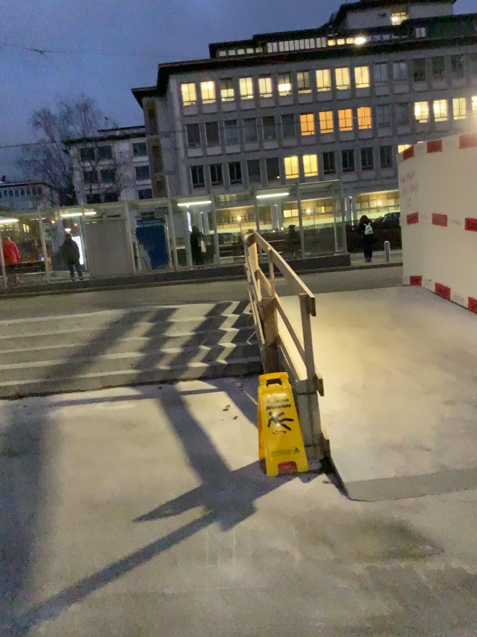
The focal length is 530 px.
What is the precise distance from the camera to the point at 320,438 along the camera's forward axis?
135 inches

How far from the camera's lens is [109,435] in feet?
15.0

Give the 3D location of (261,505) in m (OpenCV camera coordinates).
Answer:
(0.13, 1.11, 3.02)

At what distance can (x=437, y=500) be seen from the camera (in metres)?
2.85

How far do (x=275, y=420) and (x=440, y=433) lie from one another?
1130mm

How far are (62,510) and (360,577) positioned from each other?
5.94ft

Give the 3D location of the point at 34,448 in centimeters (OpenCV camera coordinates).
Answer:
(-170, 114, 441)

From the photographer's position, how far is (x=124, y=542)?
2740mm

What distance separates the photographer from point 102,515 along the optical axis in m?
3.06

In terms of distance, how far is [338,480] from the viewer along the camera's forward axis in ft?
10.4

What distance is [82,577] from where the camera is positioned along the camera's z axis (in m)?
2.47

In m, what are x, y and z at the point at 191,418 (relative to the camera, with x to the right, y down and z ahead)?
(-0.43, 1.00, 4.93)

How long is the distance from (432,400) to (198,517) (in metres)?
2.13

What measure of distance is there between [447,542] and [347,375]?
2.38m

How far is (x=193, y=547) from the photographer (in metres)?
2.64

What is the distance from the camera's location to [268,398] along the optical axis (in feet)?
11.7
